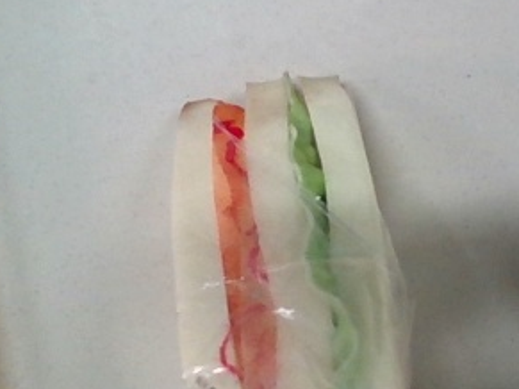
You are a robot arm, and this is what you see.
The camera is 20 centimetres above the tabletop.
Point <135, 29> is 0 centimetres above the tabletop.
